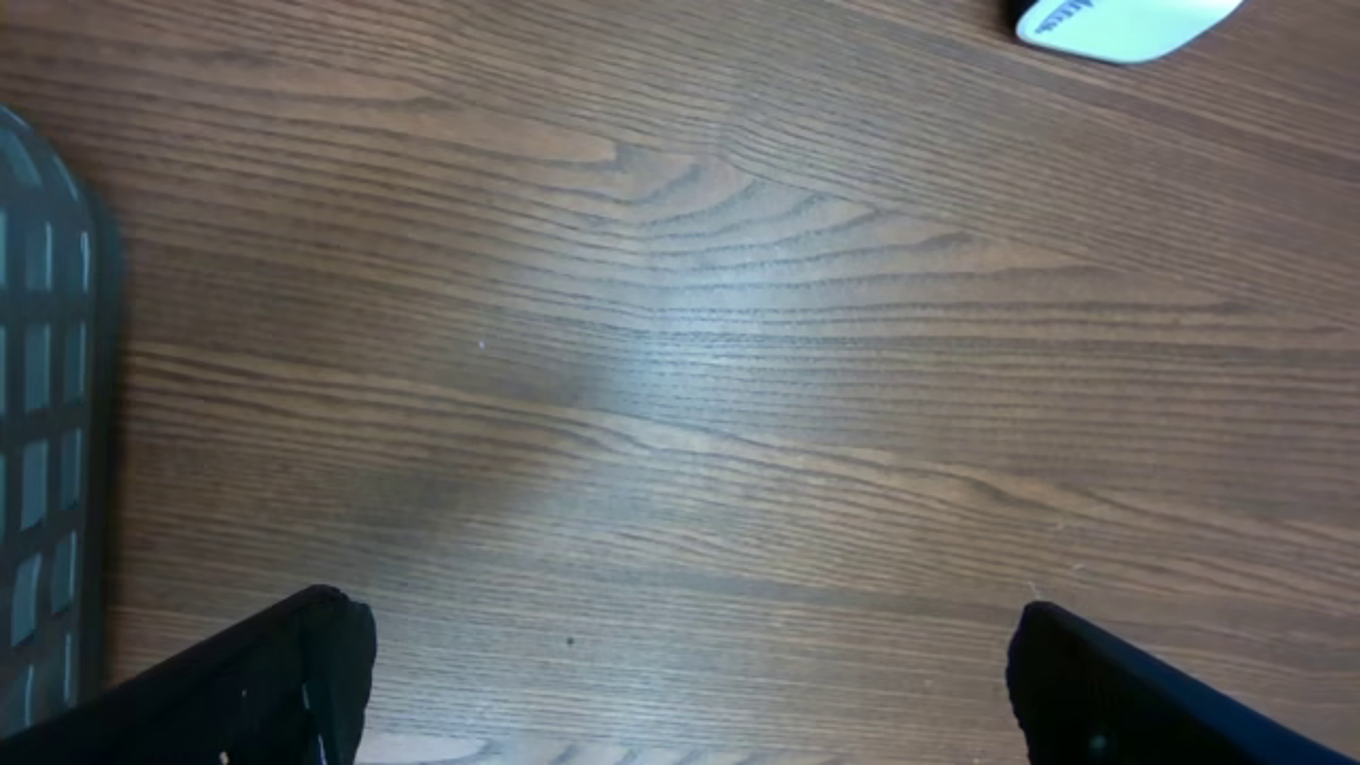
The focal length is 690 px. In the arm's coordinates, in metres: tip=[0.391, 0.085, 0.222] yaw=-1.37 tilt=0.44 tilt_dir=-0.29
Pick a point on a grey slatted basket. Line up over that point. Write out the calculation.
Grey slatted basket: pixel (58, 234)
Spot straight below the gripper: (571, 424)
Error right in the picture ≈ -0.168 m
Error up in the picture ≈ 0.072 m
Picture right, in the arm's axes = (cos(yaw), sin(yaw)) = (cos(-1.37), sin(-1.37)) = (0.199, -0.980)
Picture up, in the arm's axes = (-sin(yaw), cos(yaw)) = (0.980, 0.199)
Move = error right · picture right + error up · picture up = -0.168 · (0.199, -0.980) + 0.072 · (0.980, 0.199) = (0.037, 0.179) m
New position = tip + move = (0.391, 0.085) + (0.037, 0.179) = (0.428, 0.264) m
Length of the move = √(0.037² + 0.179²) = 0.183 m
Lined up already (within 0.02 m)? 0.183 ≥ 0.02, so no
